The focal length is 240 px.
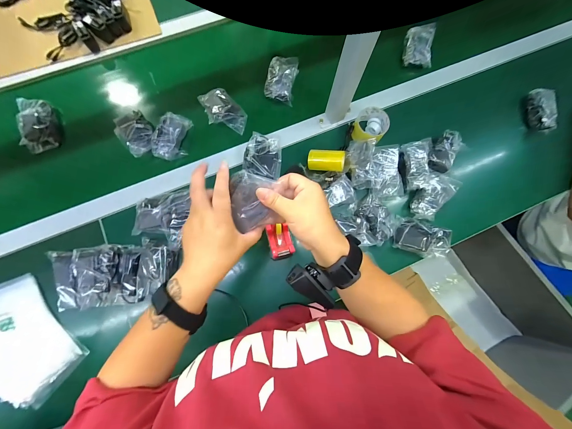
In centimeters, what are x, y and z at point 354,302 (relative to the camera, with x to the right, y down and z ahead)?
(9.4, 12.0, 33.0)

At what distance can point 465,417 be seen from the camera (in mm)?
174

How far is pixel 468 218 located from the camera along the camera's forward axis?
0.869 meters

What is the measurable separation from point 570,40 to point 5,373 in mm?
1752

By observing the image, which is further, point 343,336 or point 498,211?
point 498,211

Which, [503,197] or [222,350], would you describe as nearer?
[222,350]

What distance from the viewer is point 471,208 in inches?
33.81

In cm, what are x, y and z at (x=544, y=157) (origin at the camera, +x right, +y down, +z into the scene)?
(74.4, -16.5, 69.3)

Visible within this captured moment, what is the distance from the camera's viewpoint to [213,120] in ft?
1.965

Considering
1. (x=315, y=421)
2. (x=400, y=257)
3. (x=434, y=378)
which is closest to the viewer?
(x=315, y=421)

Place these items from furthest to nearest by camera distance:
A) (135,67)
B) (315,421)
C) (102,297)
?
(135,67)
(102,297)
(315,421)

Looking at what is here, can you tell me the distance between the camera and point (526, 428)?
0.549 ft

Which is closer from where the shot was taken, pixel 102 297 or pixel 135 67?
pixel 102 297

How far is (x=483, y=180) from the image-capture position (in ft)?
2.729

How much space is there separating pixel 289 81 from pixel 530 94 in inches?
27.37

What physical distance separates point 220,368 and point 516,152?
0.977 m

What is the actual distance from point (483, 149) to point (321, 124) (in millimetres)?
608

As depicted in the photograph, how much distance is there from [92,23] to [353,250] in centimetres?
88.5

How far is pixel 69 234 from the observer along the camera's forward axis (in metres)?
0.568

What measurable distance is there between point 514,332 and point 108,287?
1.254 meters

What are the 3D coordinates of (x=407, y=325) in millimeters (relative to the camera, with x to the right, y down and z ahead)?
(156, 142, 309)

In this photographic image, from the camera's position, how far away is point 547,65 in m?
0.726

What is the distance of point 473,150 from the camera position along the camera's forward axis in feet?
2.835
